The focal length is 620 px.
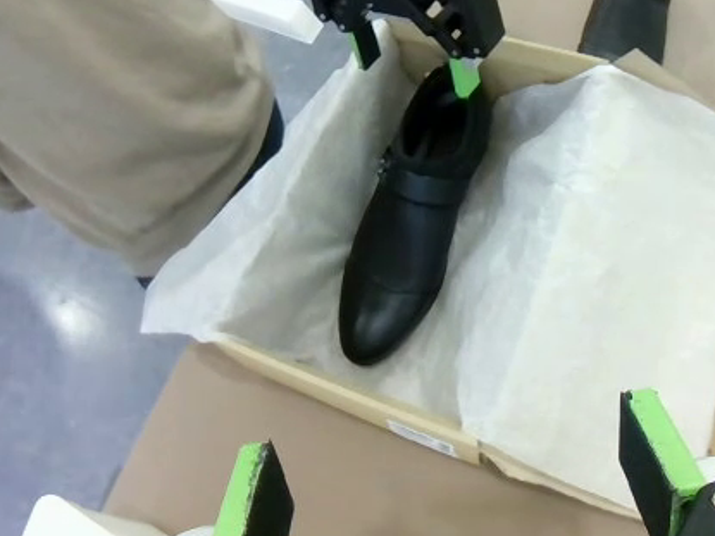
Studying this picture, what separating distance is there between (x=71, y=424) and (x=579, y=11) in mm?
1656

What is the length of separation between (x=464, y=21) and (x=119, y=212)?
1.542 feet

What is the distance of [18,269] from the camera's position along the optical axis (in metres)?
1.899

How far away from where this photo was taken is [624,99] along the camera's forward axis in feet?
1.520

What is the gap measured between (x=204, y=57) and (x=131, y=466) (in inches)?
16.82

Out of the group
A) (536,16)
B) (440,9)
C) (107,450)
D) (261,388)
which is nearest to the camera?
(440,9)

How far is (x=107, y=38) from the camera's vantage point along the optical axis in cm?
53.9

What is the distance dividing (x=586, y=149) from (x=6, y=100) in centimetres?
51.3

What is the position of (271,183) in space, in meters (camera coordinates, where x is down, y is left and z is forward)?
(-0.067, 0.069, 0.495)

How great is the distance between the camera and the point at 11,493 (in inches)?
63.38

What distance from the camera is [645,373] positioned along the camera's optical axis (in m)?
0.427

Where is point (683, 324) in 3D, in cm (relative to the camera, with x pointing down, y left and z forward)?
(4.8, -25.7, 44.9)

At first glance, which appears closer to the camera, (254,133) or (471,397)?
(471,397)

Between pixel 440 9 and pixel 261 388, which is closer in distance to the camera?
pixel 440 9

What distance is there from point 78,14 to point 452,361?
1.507ft

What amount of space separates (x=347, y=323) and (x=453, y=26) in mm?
257

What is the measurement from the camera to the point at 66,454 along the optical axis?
161.9 centimetres

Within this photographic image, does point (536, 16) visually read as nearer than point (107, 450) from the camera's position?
Yes

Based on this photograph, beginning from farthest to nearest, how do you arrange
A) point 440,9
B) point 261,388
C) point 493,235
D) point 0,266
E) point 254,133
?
point 0,266 > point 254,133 > point 261,388 > point 493,235 > point 440,9

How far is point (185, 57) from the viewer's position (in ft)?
2.027

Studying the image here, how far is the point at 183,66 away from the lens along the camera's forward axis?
2.040ft

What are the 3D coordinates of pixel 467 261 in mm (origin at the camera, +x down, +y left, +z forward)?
(-6, -99, 557)

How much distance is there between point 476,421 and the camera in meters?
0.384
